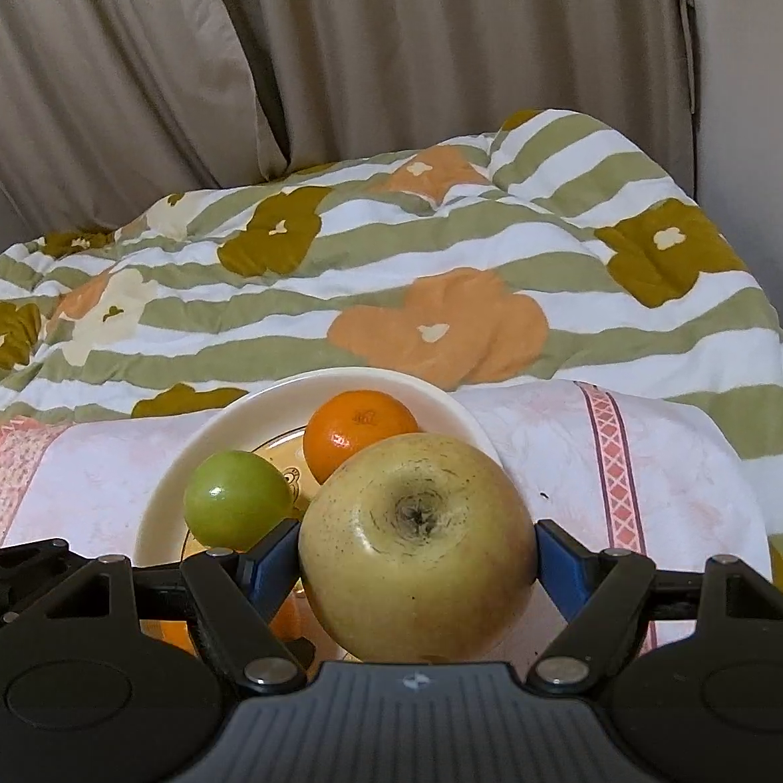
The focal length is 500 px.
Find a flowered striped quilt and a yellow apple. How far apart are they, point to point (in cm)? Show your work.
Flowered striped quilt: at (527, 250), depth: about 64.6 cm
Yellow apple: at (416, 539), depth: about 10.9 cm
Difference in the image plane: about 29.5 cm
Depth difference = 64.6 - 10.9 = 53.7 cm
Total distance = sqrt(difference in the image plane^2 + depth difference^2) = sqrt(29.5^2 + 53.7^2) = 61.3 cm
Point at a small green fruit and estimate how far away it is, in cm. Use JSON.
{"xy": [239, 497], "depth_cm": 21.7}
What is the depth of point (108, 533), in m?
0.28
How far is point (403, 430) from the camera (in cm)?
23.6
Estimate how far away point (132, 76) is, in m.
0.94
